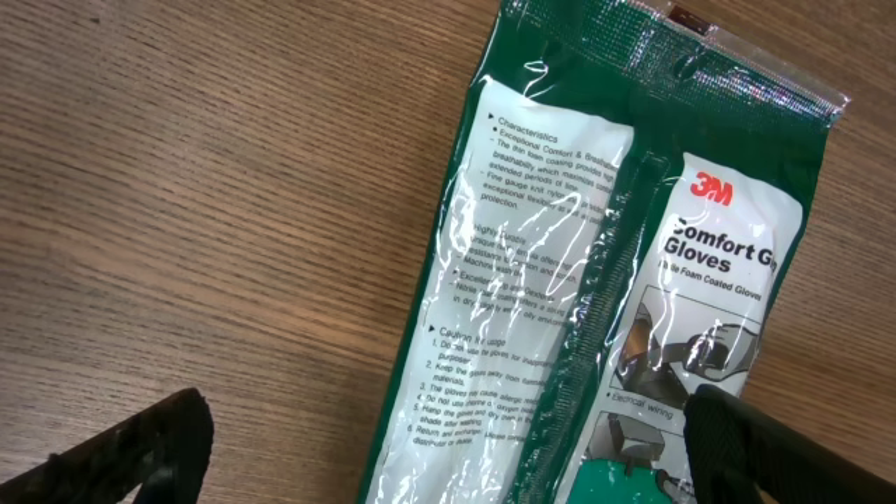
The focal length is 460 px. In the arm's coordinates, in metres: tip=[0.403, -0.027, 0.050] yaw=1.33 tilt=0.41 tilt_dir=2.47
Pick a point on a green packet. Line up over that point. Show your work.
Green packet: pixel (636, 163)
Going straight down, the gripper lands at: (419, 348)
Offset right in the picture ≈ 0.073 m
Offset up in the picture ≈ 0.059 m
Picture right, in the arm's axes = (cos(yaw), sin(yaw)) = (cos(1.33), sin(1.33)) = (0.238, 0.971)
Picture up, in the arm's axes = (-sin(yaw), cos(yaw)) = (-0.971, 0.238)
Move = offset right × picture right + offset up × picture up = 0.073 × (0.238, 0.971) + 0.059 × (-0.971, 0.238) = (-0.040, 0.085) m
New position = tip + move = (0.403, -0.027) + (-0.040, 0.085) = (0.363, 0.058) m
Length of the move = √((-0.040)² + 0.085²) = 0.094 m
Lined up before the move (within 0.02 m)? 0.094 ≥ 0.02, so no
